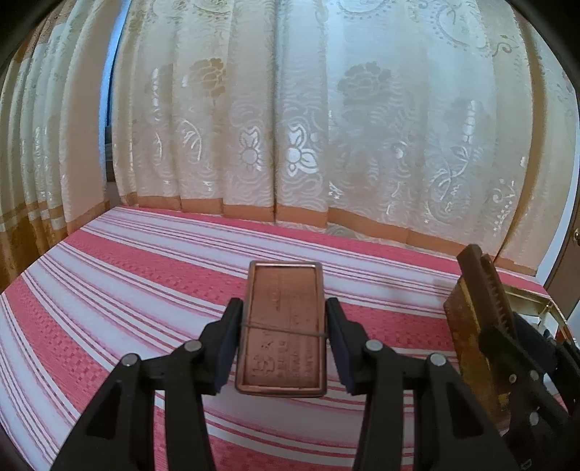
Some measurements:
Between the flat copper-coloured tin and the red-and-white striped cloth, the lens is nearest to the flat copper-coloured tin.
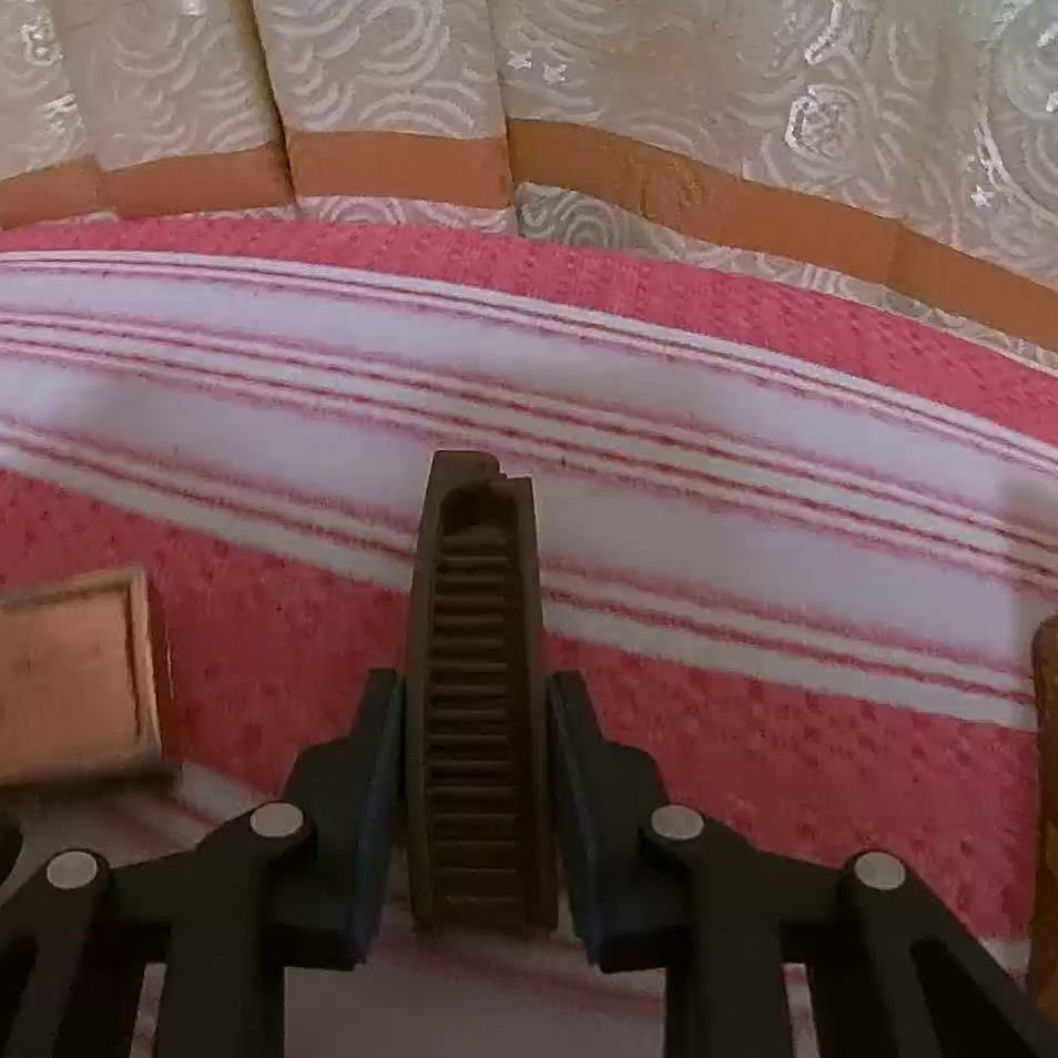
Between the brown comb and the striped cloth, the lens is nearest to the brown comb.
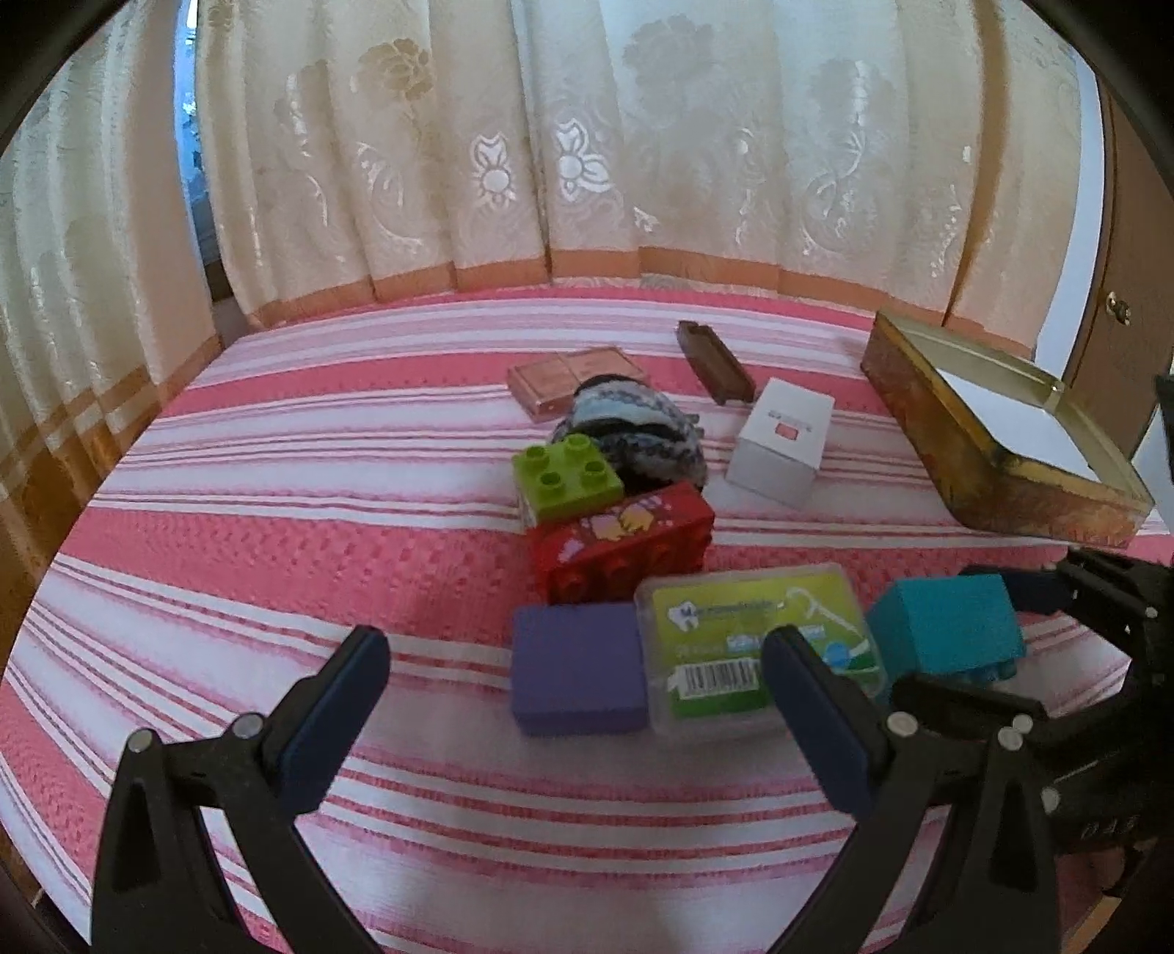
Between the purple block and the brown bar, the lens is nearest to the purple block.
